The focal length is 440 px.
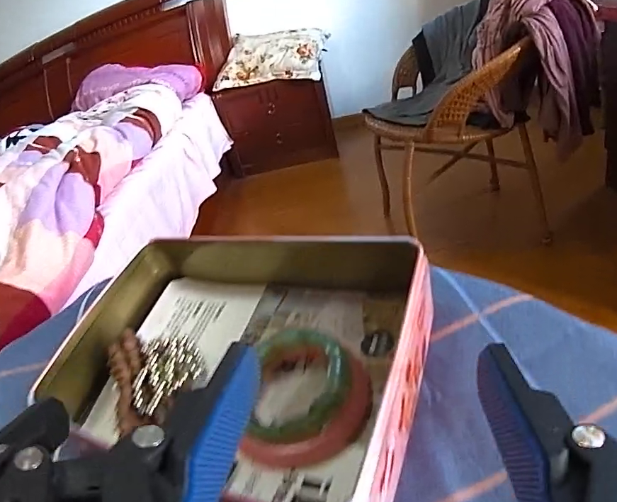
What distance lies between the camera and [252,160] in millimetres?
2107

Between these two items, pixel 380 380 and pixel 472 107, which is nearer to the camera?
pixel 380 380

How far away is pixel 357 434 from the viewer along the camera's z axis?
18.9 cm

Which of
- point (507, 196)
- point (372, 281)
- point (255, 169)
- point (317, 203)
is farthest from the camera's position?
point (255, 169)

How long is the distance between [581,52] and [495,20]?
222 millimetres

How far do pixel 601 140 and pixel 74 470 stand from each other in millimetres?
2142

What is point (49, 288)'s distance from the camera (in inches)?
25.65

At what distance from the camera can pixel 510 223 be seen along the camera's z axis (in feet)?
4.297

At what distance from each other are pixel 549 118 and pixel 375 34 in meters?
1.558

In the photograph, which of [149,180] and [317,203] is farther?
[317,203]

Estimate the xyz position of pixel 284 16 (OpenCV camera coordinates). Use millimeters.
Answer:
(-156, -1231, 2064)

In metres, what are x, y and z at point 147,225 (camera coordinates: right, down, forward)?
(-0.441, -0.068, 1.130)

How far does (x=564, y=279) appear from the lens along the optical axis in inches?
41.14

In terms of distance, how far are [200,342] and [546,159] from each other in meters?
1.741

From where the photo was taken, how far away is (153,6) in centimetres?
191.7

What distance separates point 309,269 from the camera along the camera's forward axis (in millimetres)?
268

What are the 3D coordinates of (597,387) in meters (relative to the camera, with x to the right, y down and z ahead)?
(0.133, 0.066, 0.163)

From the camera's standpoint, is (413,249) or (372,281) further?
(372,281)

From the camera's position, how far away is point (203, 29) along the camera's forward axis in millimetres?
1910

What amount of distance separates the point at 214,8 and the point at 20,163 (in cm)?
120.7

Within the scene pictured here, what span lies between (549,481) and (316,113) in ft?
6.685

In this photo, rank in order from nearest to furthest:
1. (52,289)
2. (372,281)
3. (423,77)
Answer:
(372,281) → (52,289) → (423,77)

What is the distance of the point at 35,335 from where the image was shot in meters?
0.320
